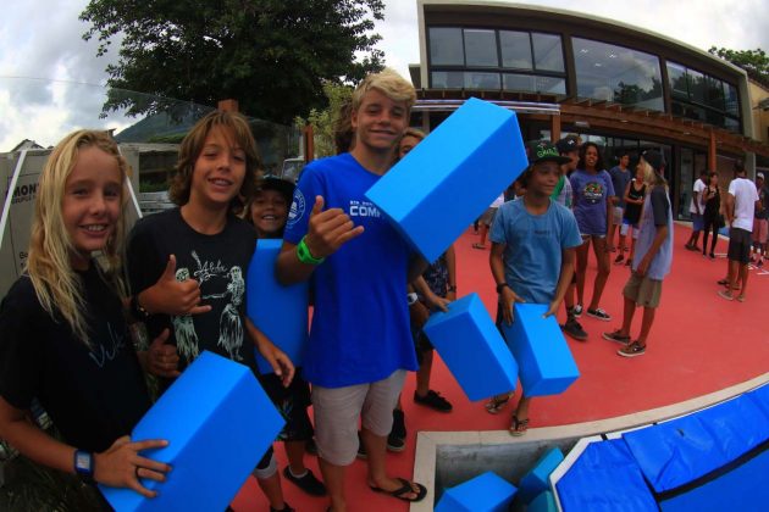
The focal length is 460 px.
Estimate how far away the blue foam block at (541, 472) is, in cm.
237.9
